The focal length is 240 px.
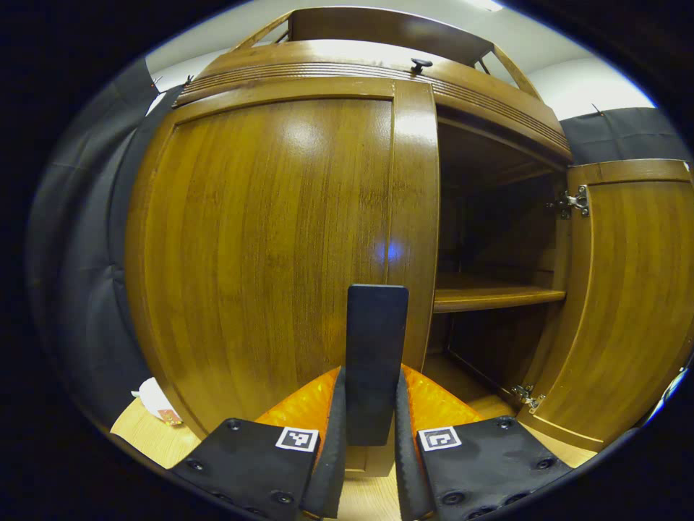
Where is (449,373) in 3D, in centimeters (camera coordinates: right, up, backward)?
(24.7, -31.8, -46.9)

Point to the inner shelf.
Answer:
(492, 297)

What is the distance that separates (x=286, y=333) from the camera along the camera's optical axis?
0.547 ft

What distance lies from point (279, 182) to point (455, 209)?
0.54m

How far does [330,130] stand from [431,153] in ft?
0.27

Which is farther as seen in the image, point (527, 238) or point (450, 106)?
point (527, 238)

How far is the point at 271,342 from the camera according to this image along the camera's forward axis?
167 mm

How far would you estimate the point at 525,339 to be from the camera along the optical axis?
29.5cm

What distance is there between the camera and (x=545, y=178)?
0.25 meters

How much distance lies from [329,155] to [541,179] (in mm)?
356

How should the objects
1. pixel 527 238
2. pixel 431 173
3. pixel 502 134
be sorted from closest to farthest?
pixel 431 173 < pixel 502 134 < pixel 527 238

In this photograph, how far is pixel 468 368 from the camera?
0.46 m

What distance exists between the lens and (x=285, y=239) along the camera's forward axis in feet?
0.54

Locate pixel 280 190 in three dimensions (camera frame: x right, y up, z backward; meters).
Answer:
(-0.051, 0.060, -0.163)

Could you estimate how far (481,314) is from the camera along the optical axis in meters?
0.45

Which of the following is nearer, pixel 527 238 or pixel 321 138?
pixel 321 138

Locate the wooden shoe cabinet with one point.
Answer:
[369,65]

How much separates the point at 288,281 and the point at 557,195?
387mm

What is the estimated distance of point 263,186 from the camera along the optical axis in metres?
0.16
